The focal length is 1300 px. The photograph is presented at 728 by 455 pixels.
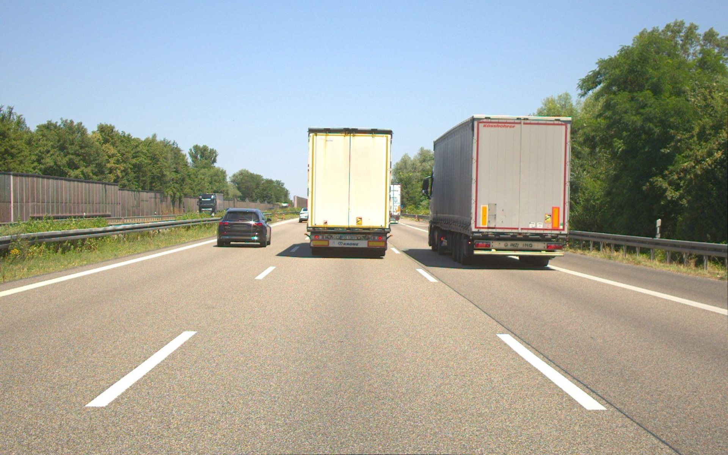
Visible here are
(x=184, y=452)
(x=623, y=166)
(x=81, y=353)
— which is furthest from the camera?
(x=623, y=166)

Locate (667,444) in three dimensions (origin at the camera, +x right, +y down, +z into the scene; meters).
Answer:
(1.98, 1.43, 8.44)

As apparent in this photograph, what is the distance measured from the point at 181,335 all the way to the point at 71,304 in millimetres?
5130

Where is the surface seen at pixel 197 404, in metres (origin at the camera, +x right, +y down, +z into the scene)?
(-1.27, 1.39, 10.04)

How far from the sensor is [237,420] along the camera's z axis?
931 centimetres

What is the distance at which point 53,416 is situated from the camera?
9.44 m

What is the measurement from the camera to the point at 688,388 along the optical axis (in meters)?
11.1

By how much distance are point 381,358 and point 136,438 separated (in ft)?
16.2

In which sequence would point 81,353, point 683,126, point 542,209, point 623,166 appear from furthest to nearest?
point 623,166 → point 683,126 → point 542,209 → point 81,353

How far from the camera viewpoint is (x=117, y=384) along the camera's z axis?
11.1 m

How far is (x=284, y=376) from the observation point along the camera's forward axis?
1173 centimetres

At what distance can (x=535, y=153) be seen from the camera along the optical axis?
107 ft

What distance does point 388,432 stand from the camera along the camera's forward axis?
8839 millimetres

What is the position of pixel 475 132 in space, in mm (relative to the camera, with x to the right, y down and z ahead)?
(3198, -2511, 36477)

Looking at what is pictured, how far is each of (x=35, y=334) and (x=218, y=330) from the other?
86.6 inches

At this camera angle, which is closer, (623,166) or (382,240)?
(382,240)

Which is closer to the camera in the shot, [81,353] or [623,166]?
[81,353]

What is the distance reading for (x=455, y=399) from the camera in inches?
413

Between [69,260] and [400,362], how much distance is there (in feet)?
71.8

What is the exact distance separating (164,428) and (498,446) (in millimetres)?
2300

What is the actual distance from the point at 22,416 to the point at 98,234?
3230 centimetres

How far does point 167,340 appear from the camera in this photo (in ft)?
48.6

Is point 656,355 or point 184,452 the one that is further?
point 656,355
